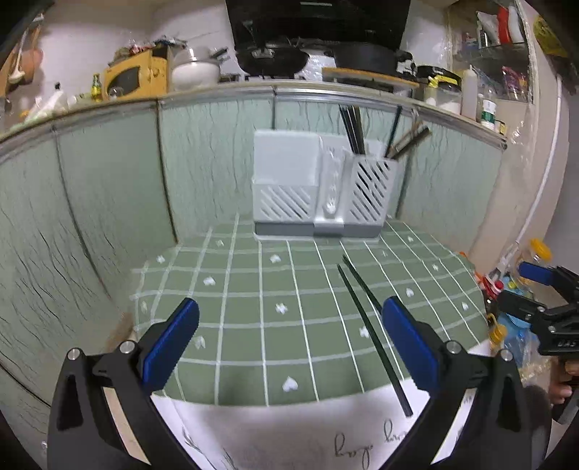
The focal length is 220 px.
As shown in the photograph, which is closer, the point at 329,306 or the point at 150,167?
the point at 329,306

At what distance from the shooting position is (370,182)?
343 mm

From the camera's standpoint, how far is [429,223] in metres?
0.720

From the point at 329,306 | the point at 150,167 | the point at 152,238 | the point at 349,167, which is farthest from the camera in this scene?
the point at 152,238

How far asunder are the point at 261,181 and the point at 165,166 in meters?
0.639

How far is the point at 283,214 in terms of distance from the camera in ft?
1.213

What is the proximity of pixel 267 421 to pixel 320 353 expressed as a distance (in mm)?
96

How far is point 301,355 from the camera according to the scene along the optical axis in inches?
8.56

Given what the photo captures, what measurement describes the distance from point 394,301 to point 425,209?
2.464ft

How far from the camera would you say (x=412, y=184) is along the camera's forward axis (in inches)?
25.87

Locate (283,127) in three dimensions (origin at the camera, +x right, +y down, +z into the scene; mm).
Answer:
(-19, -351, 640)

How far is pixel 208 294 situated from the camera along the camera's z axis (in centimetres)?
28.1

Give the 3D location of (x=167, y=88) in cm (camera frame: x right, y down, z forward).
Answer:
(-55.8, -69.4, 73.1)

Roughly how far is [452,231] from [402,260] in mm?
581

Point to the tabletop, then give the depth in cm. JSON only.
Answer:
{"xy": [253, 289], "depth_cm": 29.6}

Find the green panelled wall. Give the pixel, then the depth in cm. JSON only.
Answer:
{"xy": [108, 180], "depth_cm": 49.1}

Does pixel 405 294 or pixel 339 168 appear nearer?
pixel 405 294

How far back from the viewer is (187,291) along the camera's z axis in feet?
0.916

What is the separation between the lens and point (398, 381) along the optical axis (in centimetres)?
18.3
